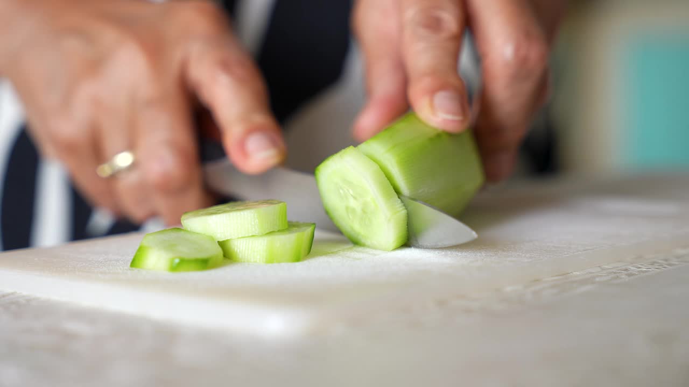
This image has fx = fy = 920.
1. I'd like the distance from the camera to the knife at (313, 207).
Measured from the camera, the knife at (313, 207) is 375 mm away.
